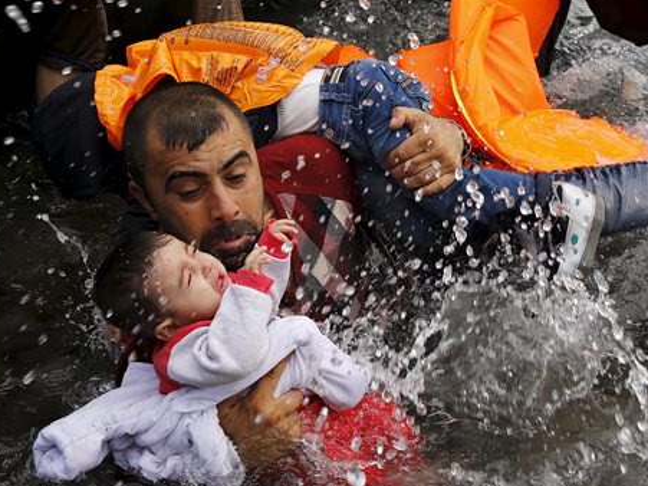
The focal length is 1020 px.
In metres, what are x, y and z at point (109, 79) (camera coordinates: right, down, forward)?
(-0.65, -0.49, 3.07)

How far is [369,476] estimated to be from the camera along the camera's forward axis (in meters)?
2.47

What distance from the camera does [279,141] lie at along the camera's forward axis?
118 inches

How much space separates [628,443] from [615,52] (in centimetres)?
250

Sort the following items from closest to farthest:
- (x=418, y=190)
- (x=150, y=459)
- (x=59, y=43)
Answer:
(x=150, y=459)
(x=418, y=190)
(x=59, y=43)

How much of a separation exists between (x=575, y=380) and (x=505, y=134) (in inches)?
34.2

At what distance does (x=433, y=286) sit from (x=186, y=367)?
1.07 metres

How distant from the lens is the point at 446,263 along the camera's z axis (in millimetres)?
3119

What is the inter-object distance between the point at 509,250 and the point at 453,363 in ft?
1.28

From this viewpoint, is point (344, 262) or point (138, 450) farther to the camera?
point (344, 262)

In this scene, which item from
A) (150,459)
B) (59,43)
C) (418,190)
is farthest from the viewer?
(59,43)

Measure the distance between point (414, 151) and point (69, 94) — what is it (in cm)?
116

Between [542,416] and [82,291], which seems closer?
[542,416]

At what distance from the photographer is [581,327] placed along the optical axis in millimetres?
3078

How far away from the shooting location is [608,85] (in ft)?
14.3

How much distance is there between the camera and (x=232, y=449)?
2.38m

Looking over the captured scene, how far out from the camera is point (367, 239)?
304 cm

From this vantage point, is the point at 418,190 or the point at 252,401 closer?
the point at 252,401

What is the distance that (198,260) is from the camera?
2.40 m

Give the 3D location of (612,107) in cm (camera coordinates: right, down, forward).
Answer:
(119, -56, 421)

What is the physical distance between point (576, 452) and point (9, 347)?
169 centimetres

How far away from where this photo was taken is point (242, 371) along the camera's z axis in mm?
2274

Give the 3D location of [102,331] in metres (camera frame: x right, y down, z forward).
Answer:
(-0.69, 0.27, 3.15)
